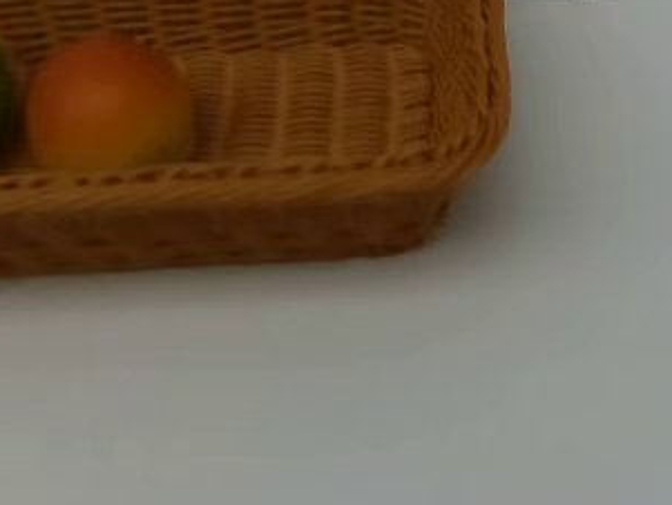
Prompt: depth of the surface at (498, 179)
Response: 57.6 centimetres

Prompt: depth of the surface at (5, 430)
Response: 50.8 centimetres

Prompt: depth of the surface at (385, 311)
Response: 52.6 centimetres

Prompt: depth of the surface at (52, 403)
Response: 51.5 centimetres

Prompt: depth of the surface at (306, 405)
Response: 49.6 centimetres

Prompt: depth of the surface at (7, 18)
Response: 65.4 centimetres

